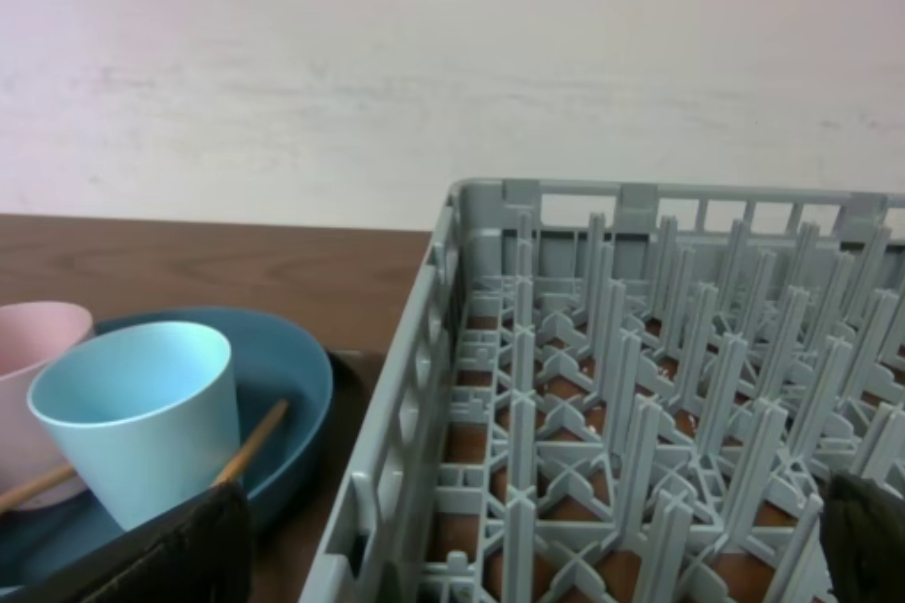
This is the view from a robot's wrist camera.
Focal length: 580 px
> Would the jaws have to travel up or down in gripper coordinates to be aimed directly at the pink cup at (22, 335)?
down
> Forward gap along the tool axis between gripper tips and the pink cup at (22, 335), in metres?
approx. 0.190 m
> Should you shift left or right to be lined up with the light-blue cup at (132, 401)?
left
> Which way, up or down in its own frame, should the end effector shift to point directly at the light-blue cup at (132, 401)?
down
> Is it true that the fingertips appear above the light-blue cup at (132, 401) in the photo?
no
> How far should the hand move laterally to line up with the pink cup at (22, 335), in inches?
left: 10.2 in
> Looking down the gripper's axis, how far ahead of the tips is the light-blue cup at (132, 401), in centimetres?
approx. 16.6 cm
